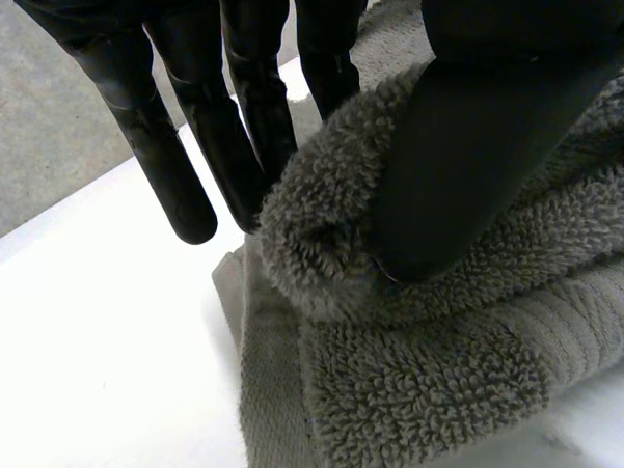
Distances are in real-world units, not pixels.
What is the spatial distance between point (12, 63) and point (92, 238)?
1.104 feet

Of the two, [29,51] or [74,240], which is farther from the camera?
[29,51]

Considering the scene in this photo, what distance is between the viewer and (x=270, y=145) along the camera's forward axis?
0.458 ft

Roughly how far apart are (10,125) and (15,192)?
0.10 meters

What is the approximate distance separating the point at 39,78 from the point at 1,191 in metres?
0.17

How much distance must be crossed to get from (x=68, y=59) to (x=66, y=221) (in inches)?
9.89

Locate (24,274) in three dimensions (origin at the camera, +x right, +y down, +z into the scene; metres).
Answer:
(-0.283, 0.040, 0.401)

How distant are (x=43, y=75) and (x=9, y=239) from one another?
0.23 m

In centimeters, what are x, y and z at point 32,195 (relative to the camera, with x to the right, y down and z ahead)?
(-41.4, -5.7, 60.7)

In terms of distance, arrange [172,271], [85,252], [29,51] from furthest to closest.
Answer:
[29,51] → [85,252] → [172,271]

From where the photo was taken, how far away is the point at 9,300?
35.8 centimetres

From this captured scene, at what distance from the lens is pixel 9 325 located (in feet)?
1.02

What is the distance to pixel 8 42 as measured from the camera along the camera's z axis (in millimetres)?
547

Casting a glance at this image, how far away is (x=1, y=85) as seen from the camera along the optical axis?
555 mm

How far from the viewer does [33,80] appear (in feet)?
1.87

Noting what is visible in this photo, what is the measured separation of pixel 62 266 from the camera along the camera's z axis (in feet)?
1.22

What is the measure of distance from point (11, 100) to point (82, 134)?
0.300 feet

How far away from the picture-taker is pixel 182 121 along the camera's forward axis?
2.228 feet

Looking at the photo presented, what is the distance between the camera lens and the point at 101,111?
0.62 m

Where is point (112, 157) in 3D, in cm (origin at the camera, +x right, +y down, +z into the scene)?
(-31.4, -12.1, 64.7)

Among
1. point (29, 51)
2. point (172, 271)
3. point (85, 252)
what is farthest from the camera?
point (29, 51)

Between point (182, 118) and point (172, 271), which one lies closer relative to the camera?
point (172, 271)

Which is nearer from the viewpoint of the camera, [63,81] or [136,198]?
[136,198]
